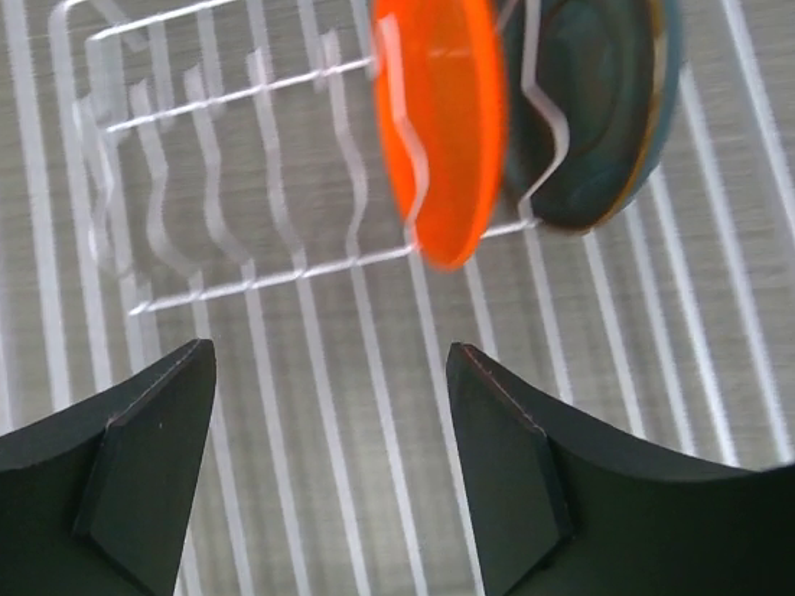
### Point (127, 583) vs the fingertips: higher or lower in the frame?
lower

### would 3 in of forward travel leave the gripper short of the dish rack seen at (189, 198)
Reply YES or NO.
YES

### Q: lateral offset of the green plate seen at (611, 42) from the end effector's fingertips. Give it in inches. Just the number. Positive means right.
4.2

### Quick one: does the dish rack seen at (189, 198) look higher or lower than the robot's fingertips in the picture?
higher

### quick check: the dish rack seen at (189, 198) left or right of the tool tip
left

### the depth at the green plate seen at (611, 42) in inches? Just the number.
8.5

